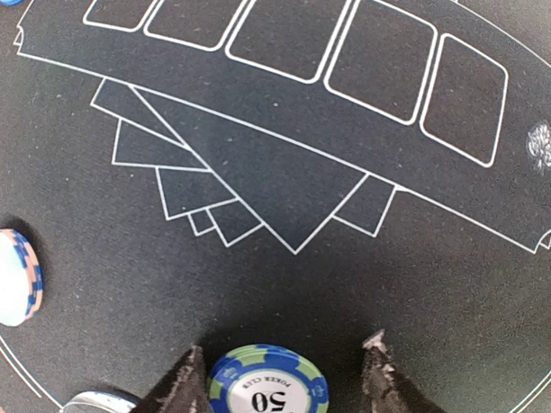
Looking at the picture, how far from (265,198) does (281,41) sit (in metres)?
0.054

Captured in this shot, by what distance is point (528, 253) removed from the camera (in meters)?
0.091

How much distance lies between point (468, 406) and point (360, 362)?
60 millimetres

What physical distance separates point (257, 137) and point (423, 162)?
55mm

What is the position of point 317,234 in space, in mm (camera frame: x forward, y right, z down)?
(94, 13, 9)

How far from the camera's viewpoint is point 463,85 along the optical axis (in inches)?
3.64

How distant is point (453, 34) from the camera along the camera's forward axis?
3.64 inches

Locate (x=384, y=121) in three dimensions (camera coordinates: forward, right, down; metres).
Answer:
(0.093, 0.036, -0.028)

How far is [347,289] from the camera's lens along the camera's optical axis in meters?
0.093

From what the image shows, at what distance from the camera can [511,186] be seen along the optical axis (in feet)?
0.301

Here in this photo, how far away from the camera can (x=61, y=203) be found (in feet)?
0.315

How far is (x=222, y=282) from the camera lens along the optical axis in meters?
0.094

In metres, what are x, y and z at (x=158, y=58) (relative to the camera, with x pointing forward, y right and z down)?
(0.095, -0.042, -0.053)

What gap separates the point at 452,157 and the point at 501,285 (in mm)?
53

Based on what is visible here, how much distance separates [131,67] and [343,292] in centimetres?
10.8

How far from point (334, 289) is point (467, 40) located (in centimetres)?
10.8

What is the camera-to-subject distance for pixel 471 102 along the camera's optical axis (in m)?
0.092

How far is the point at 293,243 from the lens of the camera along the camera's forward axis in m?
0.094
